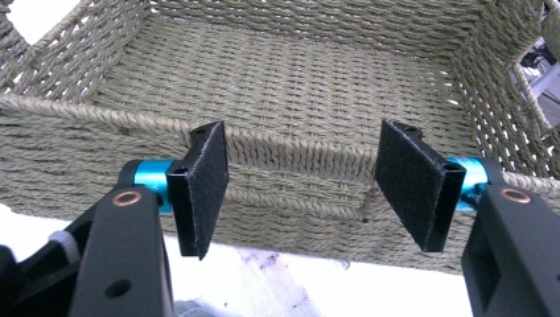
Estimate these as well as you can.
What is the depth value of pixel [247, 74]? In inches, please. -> 12.4
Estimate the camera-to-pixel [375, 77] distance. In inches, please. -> 13.2
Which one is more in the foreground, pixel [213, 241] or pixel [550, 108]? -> pixel [213, 241]
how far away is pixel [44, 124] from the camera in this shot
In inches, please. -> 5.3
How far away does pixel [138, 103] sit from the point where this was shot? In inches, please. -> 10.8
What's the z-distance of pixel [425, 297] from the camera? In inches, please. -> 7.9
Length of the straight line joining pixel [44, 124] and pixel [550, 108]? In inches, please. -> 72.7
